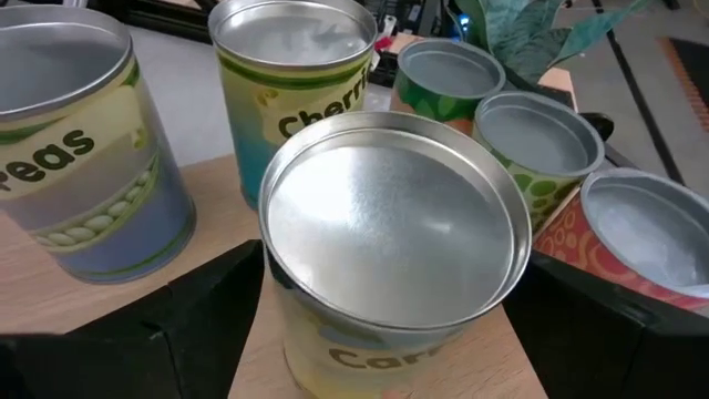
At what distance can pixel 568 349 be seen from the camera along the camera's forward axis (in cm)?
7.5

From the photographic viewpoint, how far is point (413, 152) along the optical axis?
10.8 centimetres

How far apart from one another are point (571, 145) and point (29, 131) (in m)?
0.229

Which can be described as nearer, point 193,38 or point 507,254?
point 507,254

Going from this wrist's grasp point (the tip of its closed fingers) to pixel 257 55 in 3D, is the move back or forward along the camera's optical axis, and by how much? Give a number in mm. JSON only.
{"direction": "forward", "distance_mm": 30}

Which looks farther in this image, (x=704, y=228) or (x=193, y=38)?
(x=193, y=38)

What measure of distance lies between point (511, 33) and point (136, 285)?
391 mm

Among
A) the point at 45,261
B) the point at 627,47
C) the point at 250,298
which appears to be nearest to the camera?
the point at 250,298

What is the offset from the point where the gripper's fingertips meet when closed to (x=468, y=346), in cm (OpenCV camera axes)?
(4.5, 5.1, 6.1)

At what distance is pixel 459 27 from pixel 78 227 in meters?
0.369

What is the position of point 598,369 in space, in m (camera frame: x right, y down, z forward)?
(0.047, 0.032, 0.068)

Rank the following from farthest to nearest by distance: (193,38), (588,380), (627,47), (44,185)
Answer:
(627,47) → (193,38) → (44,185) → (588,380)

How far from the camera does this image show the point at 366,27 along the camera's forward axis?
0.518 ft

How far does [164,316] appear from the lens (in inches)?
2.45

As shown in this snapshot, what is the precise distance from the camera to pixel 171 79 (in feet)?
1.796

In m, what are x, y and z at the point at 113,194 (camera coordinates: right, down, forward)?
(-0.092, -0.002, 0.138)

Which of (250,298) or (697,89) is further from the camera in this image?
(697,89)

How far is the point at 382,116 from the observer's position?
0.361 feet

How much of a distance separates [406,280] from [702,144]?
2338 millimetres

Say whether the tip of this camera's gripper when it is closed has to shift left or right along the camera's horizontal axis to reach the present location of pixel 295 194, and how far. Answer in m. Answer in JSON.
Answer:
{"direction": "left", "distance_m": 0.025}

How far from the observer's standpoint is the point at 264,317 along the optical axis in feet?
0.557

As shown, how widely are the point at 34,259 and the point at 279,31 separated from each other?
164 millimetres

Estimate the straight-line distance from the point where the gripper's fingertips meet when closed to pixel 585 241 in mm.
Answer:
94

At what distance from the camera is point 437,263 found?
85 mm

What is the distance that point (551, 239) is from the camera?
0.539 feet

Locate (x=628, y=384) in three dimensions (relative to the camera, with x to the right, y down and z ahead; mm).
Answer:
(48, 32, 61)

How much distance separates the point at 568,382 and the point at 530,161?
13.3 cm
